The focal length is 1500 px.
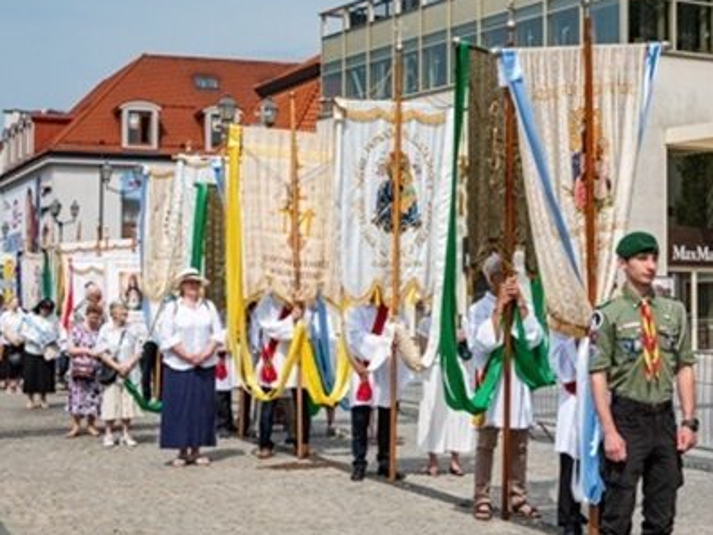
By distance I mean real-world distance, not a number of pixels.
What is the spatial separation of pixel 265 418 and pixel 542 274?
6.11 metres

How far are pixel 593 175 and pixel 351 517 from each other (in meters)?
3.25

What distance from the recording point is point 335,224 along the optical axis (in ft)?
45.7

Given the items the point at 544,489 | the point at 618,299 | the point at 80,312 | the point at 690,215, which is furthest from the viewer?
the point at 690,215

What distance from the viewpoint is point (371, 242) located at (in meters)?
13.6

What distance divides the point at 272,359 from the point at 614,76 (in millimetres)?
6635

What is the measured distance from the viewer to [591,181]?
9.85 meters

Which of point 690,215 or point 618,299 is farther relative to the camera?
point 690,215

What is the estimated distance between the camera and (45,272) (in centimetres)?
3115

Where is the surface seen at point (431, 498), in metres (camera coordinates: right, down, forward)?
(0.61, 1.89, 12.33)

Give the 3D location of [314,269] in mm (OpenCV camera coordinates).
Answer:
(-450, 19, 16084)

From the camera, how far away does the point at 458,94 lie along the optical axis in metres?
11.2

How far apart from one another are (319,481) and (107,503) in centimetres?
212

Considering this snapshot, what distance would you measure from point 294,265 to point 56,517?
5238mm

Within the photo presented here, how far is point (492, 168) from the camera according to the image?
434 inches

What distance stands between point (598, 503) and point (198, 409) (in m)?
6.88

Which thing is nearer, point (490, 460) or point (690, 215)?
point (490, 460)

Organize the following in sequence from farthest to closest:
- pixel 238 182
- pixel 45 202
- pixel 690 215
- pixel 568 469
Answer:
pixel 45 202
pixel 690 215
pixel 238 182
pixel 568 469

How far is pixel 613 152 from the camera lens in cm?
998

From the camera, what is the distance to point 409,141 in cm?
1340

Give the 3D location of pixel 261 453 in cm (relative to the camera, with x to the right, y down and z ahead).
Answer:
(-98, 192, 1565)

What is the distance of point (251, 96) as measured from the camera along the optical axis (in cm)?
7534

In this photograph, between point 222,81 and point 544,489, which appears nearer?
point 544,489
